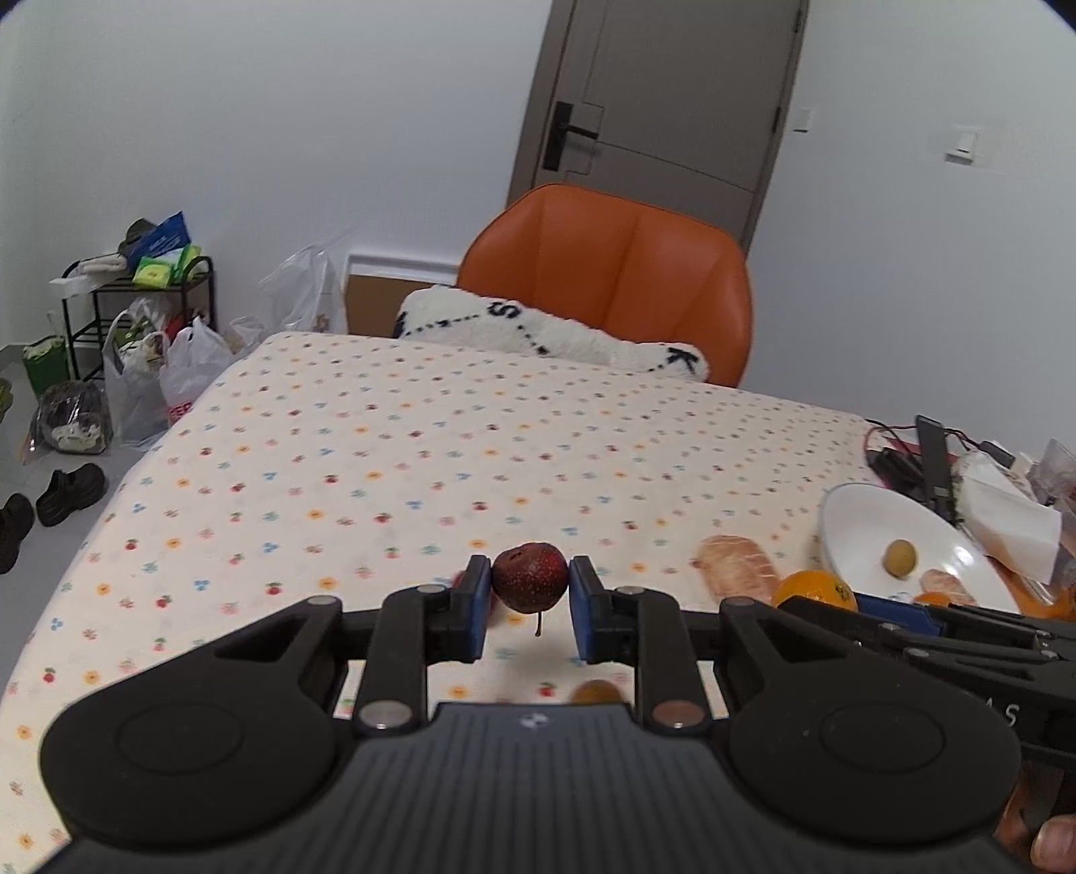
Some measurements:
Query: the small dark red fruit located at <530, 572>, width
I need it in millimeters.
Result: 24 mm.
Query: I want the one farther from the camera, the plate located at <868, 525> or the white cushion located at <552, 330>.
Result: The white cushion.
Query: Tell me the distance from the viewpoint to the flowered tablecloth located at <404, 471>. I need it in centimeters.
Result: 29.2 cm.
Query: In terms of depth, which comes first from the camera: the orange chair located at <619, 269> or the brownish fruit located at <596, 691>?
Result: The brownish fruit.
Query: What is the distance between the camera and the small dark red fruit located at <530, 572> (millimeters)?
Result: 150 mm.
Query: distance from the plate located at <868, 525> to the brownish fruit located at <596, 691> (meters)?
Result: 0.264 m.
